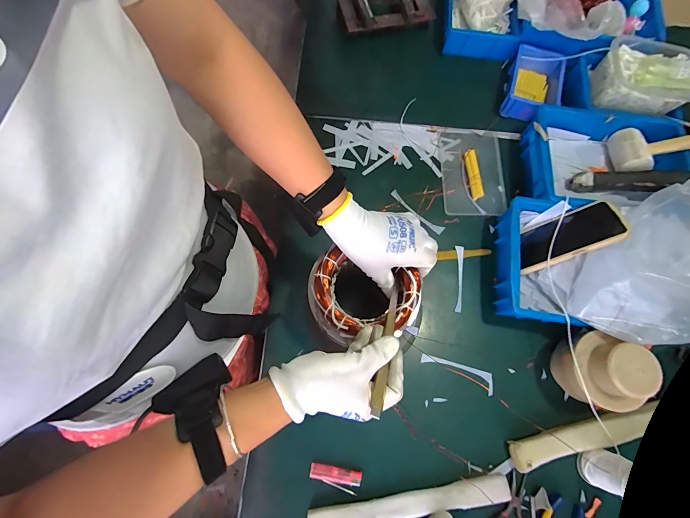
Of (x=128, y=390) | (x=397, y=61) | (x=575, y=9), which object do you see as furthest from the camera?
(x=397, y=61)

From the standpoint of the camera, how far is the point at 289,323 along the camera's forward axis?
576mm

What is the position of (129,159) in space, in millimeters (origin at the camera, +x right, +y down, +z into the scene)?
(-118, -54, 184)

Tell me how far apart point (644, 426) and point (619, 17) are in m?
0.754

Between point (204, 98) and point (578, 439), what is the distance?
679 millimetres

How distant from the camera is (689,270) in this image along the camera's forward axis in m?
0.470

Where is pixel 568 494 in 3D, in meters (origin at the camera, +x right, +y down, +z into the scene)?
(0.344, 0.362, 0.518)

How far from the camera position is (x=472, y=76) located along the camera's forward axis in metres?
0.750

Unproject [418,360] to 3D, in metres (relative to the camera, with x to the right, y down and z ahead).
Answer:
(0.124, 0.171, 0.564)

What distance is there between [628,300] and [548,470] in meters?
0.285

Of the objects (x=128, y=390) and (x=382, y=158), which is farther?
(x=382, y=158)

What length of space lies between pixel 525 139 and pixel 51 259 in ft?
2.486

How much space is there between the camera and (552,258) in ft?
1.770

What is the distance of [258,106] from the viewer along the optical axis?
1.046 feet

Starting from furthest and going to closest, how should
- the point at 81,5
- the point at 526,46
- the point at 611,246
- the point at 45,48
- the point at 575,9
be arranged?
1. the point at 526,46
2. the point at 575,9
3. the point at 611,246
4. the point at 81,5
5. the point at 45,48

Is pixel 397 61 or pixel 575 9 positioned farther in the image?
pixel 397 61

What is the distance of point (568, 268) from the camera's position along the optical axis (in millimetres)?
532

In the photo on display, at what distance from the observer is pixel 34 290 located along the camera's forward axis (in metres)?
0.158

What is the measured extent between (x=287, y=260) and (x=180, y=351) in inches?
12.41

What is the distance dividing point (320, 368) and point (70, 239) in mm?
224

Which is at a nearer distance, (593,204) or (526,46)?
(593,204)

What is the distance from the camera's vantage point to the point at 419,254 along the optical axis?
1.308 feet

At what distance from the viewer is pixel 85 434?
0.367 meters
